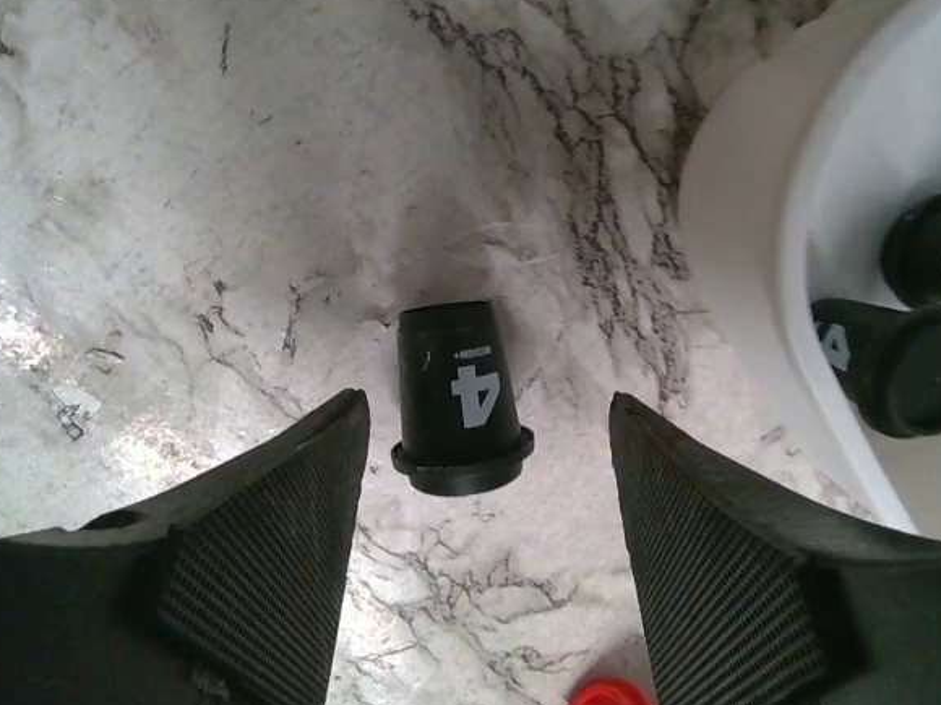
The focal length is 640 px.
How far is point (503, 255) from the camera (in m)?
0.171
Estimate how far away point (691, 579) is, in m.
0.085
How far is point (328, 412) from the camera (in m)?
0.126
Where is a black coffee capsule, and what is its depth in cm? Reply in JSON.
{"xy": [464, 446], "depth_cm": 14.7}
